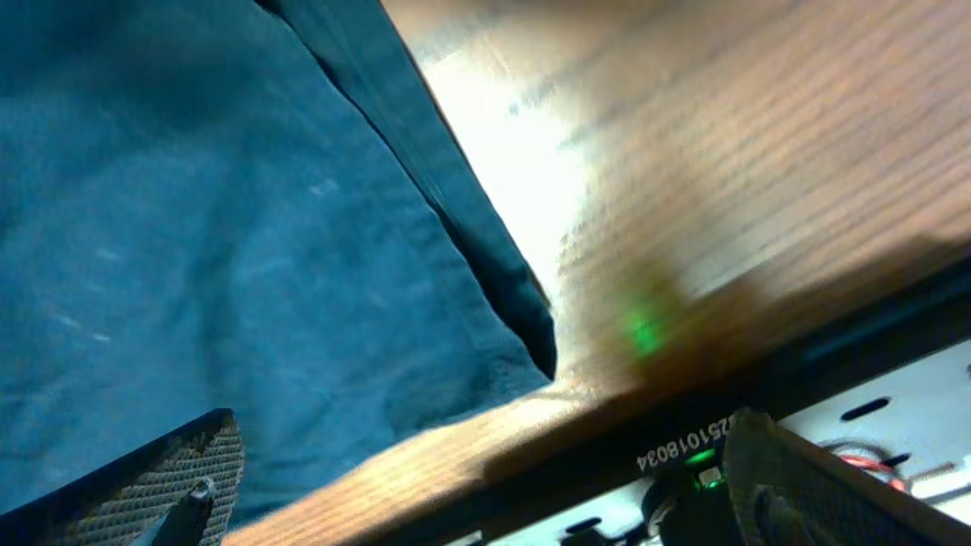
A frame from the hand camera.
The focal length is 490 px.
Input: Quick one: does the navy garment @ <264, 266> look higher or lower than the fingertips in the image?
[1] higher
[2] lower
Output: [1]
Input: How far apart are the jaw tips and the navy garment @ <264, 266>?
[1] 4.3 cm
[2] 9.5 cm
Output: [2]
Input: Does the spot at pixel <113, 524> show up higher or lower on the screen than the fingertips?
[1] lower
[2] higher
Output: [1]
